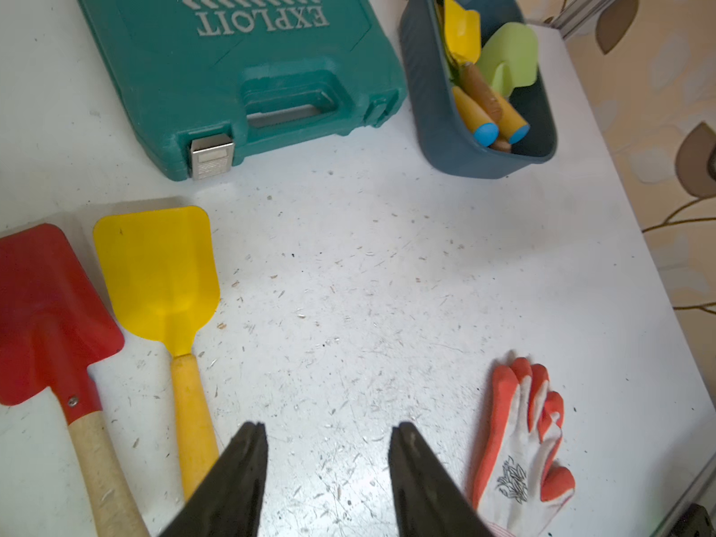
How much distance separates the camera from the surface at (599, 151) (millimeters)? 563 mm.
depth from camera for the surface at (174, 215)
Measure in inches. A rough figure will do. 8 in.
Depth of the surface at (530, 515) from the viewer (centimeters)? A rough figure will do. 31 cm.
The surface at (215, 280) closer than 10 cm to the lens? No.
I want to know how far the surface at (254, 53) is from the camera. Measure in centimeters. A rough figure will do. 23 cm.
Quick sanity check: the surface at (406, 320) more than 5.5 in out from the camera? Yes.
